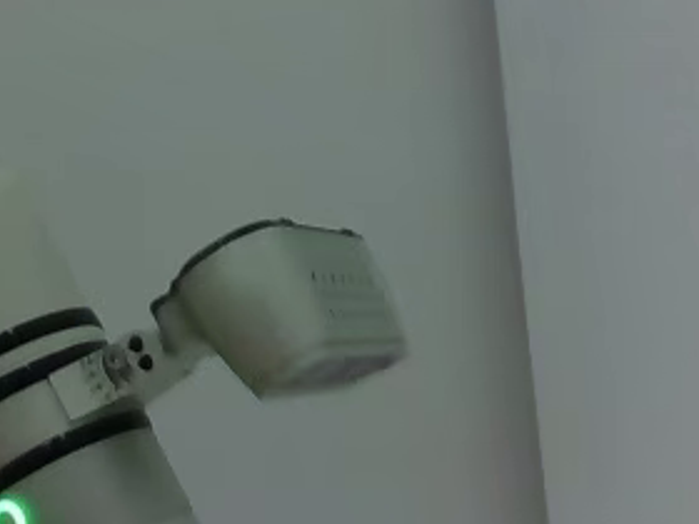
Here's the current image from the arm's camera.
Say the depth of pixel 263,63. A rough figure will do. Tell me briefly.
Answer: It's roughly 0.81 metres from the lens.
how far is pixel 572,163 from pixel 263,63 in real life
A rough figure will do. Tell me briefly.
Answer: It's about 0.17 metres.
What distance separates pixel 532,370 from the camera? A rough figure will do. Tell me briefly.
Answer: 0.81 metres.
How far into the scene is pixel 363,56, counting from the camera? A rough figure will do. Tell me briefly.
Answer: 0.82 metres or so.
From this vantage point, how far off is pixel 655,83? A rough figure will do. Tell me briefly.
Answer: 0.71 metres.
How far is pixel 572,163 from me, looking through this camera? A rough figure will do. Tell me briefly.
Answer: Depth: 0.77 metres.
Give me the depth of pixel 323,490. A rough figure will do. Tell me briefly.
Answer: 0.80 metres.
